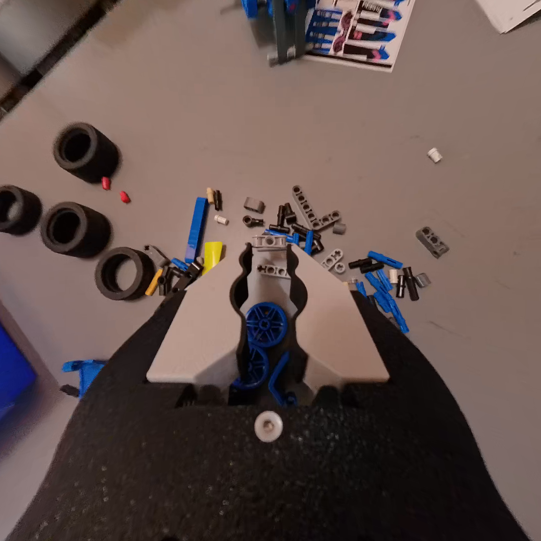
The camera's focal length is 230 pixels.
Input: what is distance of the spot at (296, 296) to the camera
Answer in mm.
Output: 109 millimeters.
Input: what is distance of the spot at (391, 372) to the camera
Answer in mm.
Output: 65 millimeters.
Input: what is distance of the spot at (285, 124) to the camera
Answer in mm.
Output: 191 millimeters.
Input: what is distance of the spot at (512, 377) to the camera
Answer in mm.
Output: 149 millimeters.
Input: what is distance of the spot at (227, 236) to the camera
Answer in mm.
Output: 186 millimeters.
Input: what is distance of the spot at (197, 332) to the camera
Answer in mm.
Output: 77 millimeters.
